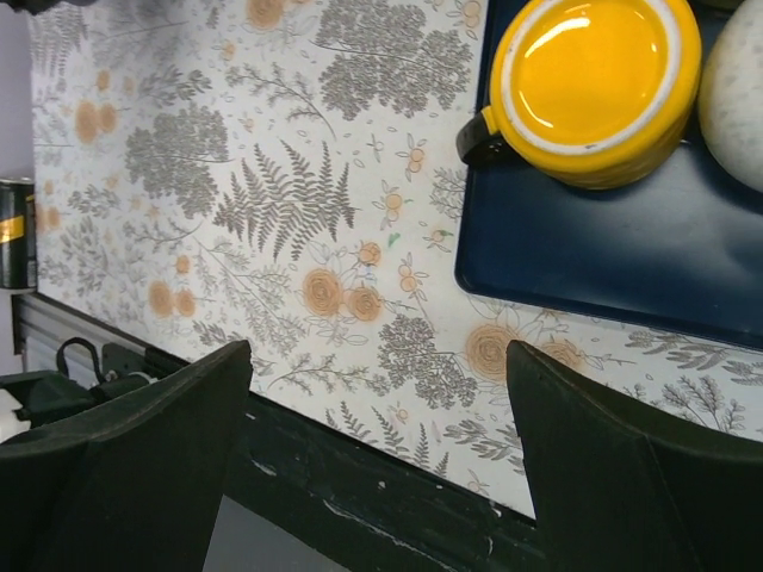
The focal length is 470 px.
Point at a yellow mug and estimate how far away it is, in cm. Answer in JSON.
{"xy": [594, 78], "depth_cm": 19.2}
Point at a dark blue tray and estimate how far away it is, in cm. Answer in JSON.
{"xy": [661, 250], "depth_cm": 26.0}
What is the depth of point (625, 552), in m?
0.077
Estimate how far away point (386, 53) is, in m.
0.328
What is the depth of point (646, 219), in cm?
26.2
